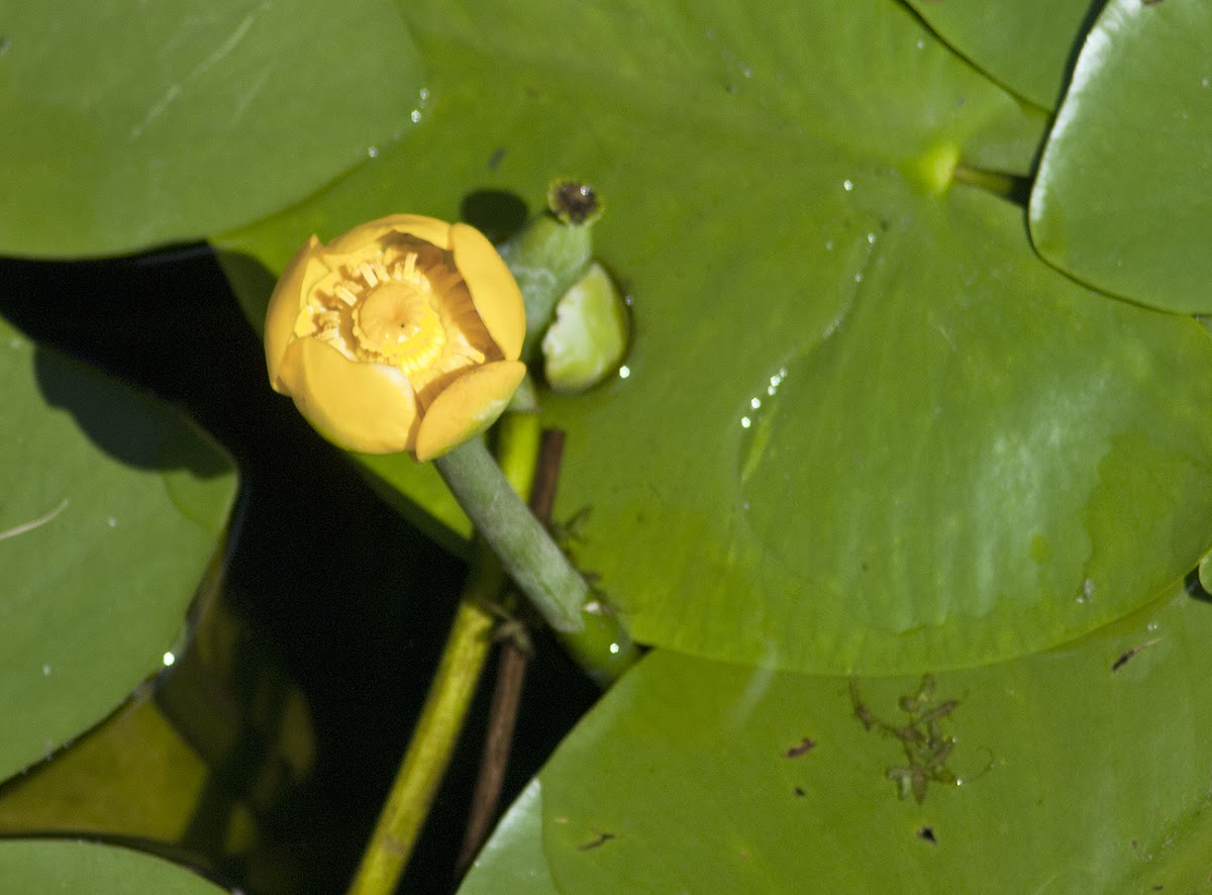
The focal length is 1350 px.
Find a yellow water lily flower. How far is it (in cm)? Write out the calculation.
Pixel: (396, 336)
Endpoints: (266, 340), (525, 328)
Apparent size = sqrt((525 - 266)^2 + (340 - 328)^2) = 259 px
Physical size ≈ 4.1 cm
Distance = focal length * physical size / apparent size = 1350 * 4.1 / 259 = 21.4 cm
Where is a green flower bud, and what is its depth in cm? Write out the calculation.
Pixel: (551, 255)
Endpoints: (521, 358), (576, 182)
Apparent size = sqrt((576 - 521)^2 + (358 - 182)^2) = 184 px
Physical size ≈ 3.4 cm
Distance = focal length * physical size / apparent size = 1350 * 3.4 / 184 = 24.9 cm
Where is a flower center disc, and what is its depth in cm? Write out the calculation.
Pixel: (400, 326)
Endpoints: (366, 296), (435, 359)
Apparent size = sqrt((435 - 366)^2 + (359 - 296)^2) = 93 px
Physical size ≈ 1.5 cm
Distance = focal length * physical size / apparent size = 1350 * 1.5 / 93 = 21.8 cm
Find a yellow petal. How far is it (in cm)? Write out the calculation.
Pixel: (287, 306)
Endpoints: (271, 383), (311, 236)
Apparent size = sqrt((311 - 271)^2 + (383 - 236)^2) = 152 px
Physical size ≈ 2.4 cm
Distance = focal length * physical size / apparent size = 1350 * 2.4 / 152 = 21.3 cm
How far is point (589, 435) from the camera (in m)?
0.29
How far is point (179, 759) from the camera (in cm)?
34.4
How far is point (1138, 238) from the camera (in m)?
0.27
